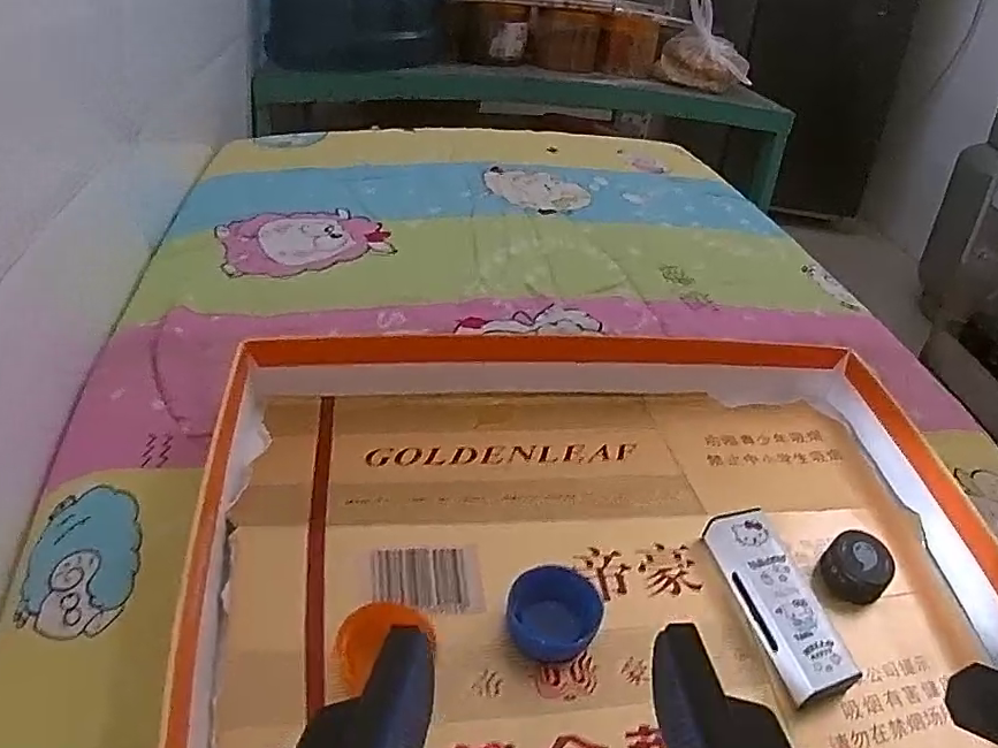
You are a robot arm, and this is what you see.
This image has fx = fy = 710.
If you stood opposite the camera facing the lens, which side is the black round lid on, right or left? left
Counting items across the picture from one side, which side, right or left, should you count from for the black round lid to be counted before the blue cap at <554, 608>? right
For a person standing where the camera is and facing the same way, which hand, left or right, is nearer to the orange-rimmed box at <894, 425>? right
